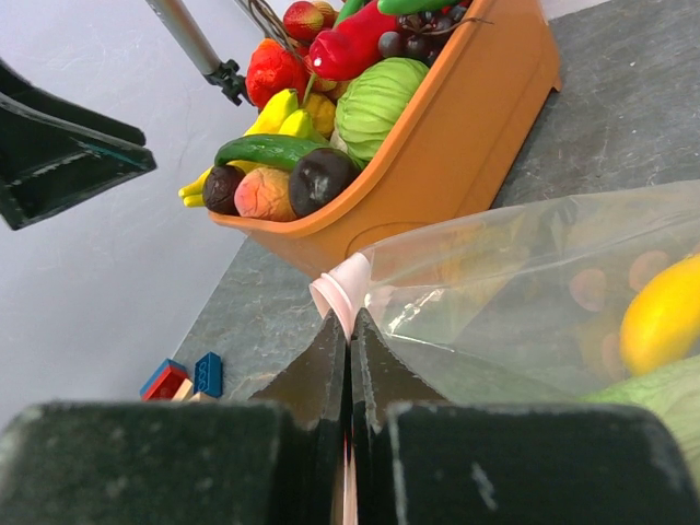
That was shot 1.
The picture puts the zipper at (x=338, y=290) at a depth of 5.0 inches.
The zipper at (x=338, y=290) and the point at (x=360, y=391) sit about 1.8 inches from each other.
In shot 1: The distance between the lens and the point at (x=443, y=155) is 15.2 inches.
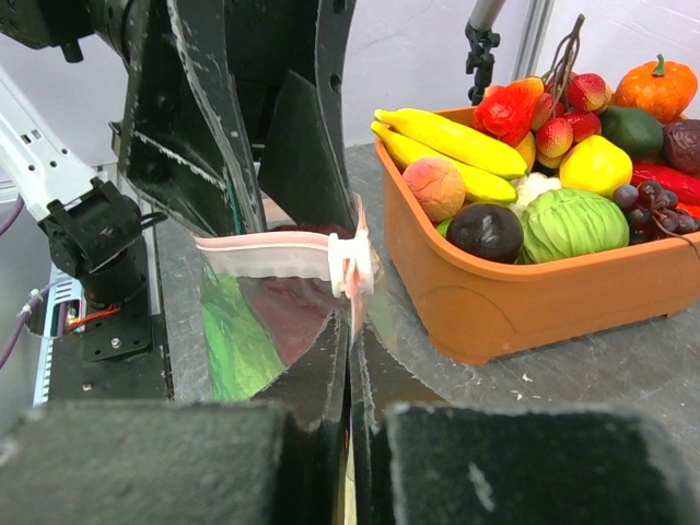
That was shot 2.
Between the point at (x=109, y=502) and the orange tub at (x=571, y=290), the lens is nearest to the point at (x=109, y=502).
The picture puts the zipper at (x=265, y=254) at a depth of 6.4 inches.
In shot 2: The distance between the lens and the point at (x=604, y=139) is 19.1 inches.
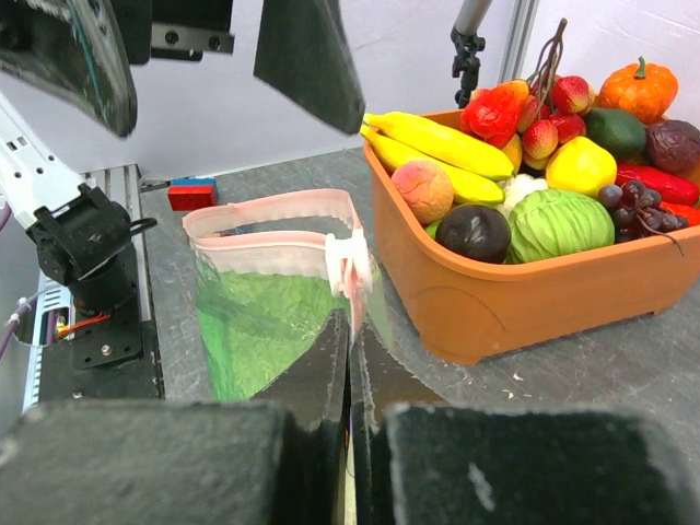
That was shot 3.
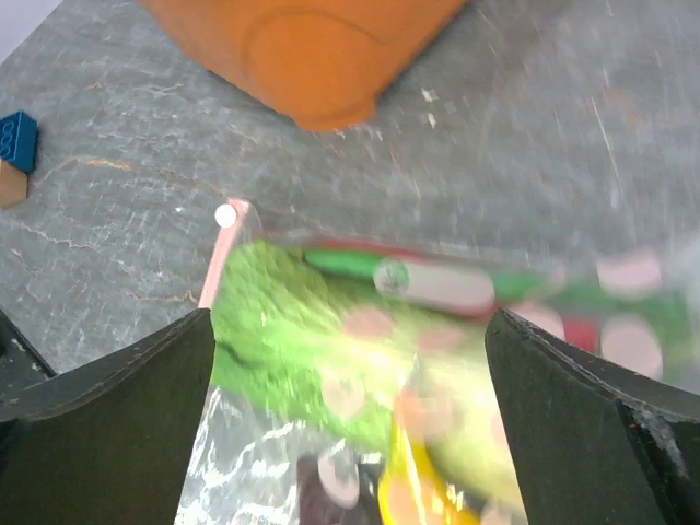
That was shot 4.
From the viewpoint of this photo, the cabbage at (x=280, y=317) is 10.3 inches away.
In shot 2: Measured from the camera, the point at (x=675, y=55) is 25.5 inches away.
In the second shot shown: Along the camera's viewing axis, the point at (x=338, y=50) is 8.3 inches out.
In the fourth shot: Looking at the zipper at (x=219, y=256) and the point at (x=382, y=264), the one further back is the zipper at (x=219, y=256).
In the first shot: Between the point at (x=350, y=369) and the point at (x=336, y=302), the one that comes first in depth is the point at (x=350, y=369).
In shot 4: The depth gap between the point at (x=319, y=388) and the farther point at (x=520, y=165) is 4.0 inches.
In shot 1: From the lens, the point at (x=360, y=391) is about 3.4 inches away.
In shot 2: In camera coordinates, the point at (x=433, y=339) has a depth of 20.2 inches.
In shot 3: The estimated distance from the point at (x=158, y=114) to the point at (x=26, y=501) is 32.4 inches.
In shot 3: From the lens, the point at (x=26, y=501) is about 1.2 inches away.
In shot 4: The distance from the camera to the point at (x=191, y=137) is 17.0 inches.
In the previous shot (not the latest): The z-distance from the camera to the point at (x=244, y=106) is 31.5 inches.
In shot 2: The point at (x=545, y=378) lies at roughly 19.5 inches from the camera.
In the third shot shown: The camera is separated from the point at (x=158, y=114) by 29.9 inches.
